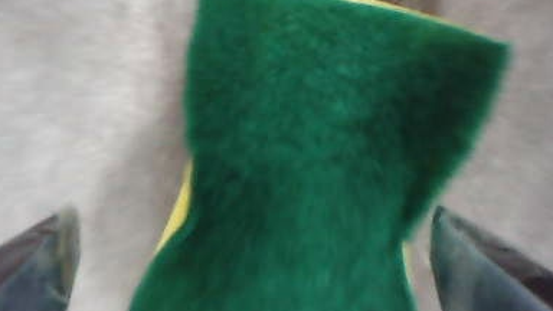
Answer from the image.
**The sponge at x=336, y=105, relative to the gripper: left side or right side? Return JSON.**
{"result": "right"}

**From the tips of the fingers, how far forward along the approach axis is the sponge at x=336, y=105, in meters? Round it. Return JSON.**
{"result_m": 0.01}

